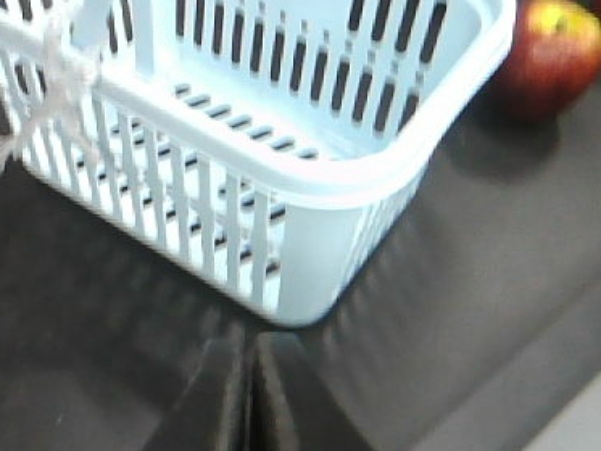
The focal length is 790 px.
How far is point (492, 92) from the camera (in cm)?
55.8
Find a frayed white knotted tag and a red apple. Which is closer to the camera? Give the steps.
Frayed white knotted tag: at (71, 73), depth ≈ 34.3 cm
Red apple: at (555, 57), depth ≈ 50.9 cm
Comparison: 34.3 < 50.9
Answer: frayed white knotted tag
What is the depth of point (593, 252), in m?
0.49
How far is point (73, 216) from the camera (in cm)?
49.0
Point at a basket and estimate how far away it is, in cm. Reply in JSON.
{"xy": [237, 57], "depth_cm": 57.4}
